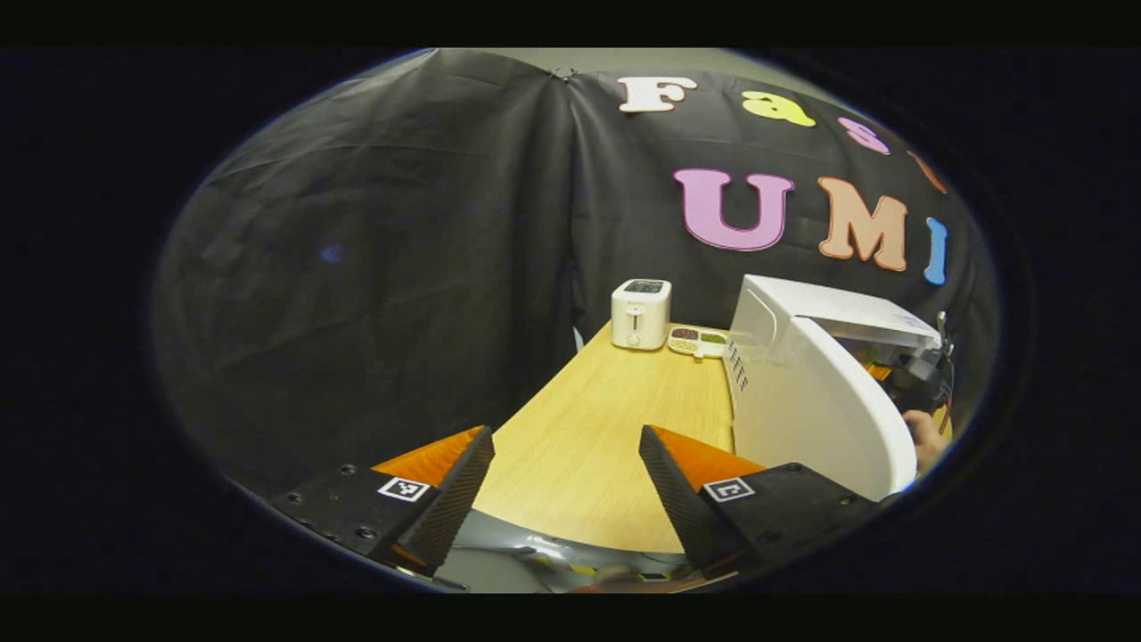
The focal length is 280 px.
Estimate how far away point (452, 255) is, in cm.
48.5
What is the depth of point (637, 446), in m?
0.357
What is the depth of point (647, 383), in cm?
51.0
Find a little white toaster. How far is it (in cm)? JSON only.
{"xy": [639, 300], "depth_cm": 58.2}
